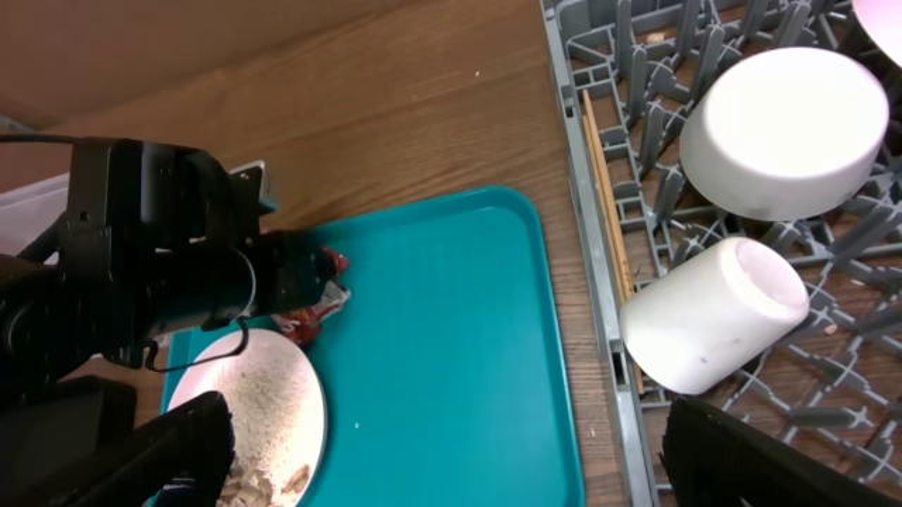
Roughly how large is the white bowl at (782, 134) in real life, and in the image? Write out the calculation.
Physical size ≈ 11.2 cm
Edges: (749, 217), (817, 48)
Size in the image = √((817 − 749)² + (217 − 48)²) = 182 px
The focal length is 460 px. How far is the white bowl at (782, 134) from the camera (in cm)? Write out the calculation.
Depth = focal length × physical size / size in the image = 460 × 11.2 / 182 = 28.3 cm
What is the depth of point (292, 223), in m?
0.514
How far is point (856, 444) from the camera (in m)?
0.287
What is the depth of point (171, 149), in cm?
26.7
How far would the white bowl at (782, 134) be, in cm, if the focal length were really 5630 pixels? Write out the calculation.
Depth = focal length × physical size / size in the image = 5630 × 11.2 / 182 = 346.5 cm
